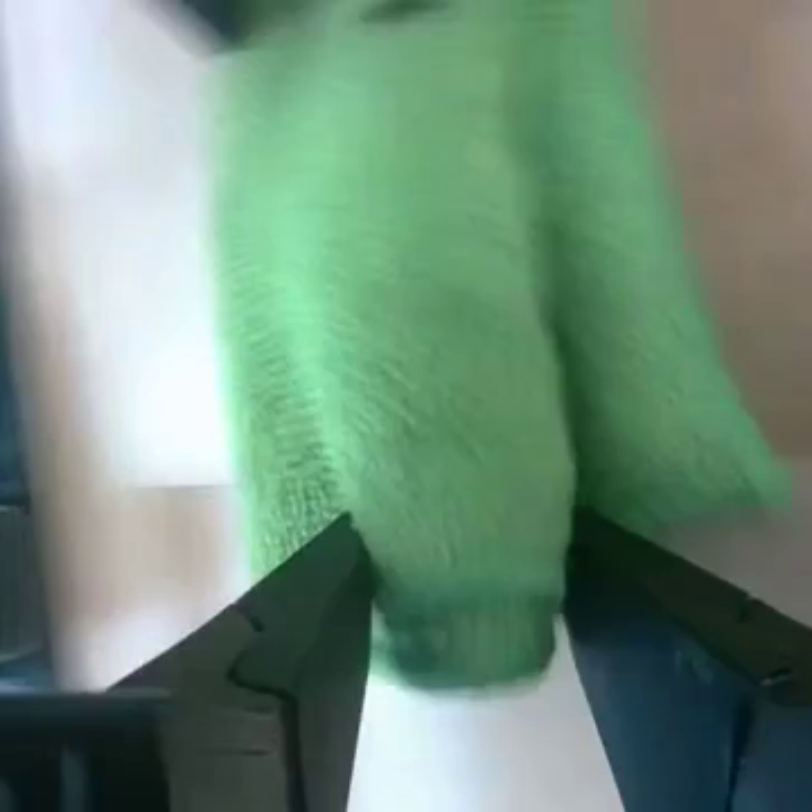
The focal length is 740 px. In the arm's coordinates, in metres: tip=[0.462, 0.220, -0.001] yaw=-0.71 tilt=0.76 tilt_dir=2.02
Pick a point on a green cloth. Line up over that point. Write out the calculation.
Green cloth: pixel (481, 384)
Spot straight below the gripper: (468, 533)
Error right in the image ≈ 0.010 m
Error up in the image ≈ 0.023 m
Image right, in the arm's axes = (cos(yaw), sin(yaw)) = (cos(-0.71), sin(-0.71)) = (0.758, -0.652)
Image up, in the arm's axes = (-sin(yaw), cos(yaw)) = (0.652, 0.758)
Move = error right × image right + error up × image up = 0.010 × (0.758, -0.652) + 0.023 × (0.652, 0.758) = (0.023, 0.011) m
Goal = tip + move = (0.462, 0.220) + (0.023, 0.011) = (0.485, 0.231) m
Length of the move = √(0.023² + 0.011²) = 0.025 m
Lined up already (within 0.02 m)? 0.025 ≥ 0.02, so no
